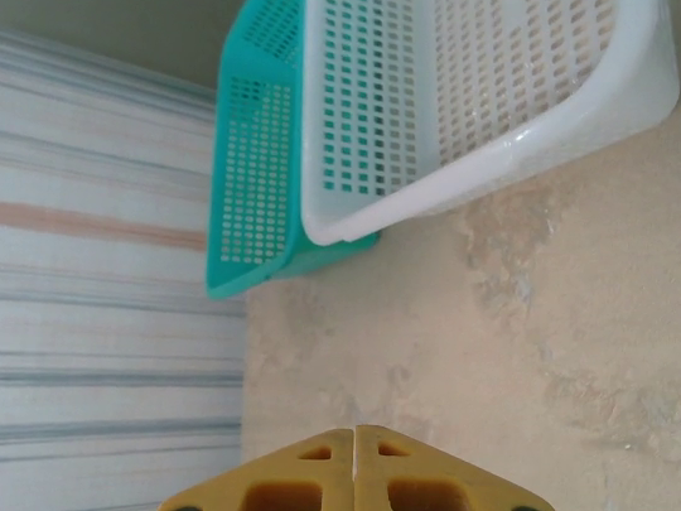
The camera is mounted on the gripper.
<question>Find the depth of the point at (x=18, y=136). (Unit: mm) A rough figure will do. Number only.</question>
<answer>739</answer>
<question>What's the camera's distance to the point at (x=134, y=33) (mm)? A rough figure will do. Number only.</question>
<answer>779</answer>
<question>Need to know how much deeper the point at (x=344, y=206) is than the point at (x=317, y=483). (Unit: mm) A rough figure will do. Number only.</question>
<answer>310</answer>
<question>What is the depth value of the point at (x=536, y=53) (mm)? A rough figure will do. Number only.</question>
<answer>329</answer>
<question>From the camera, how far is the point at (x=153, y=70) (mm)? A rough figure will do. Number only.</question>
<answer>841</answer>
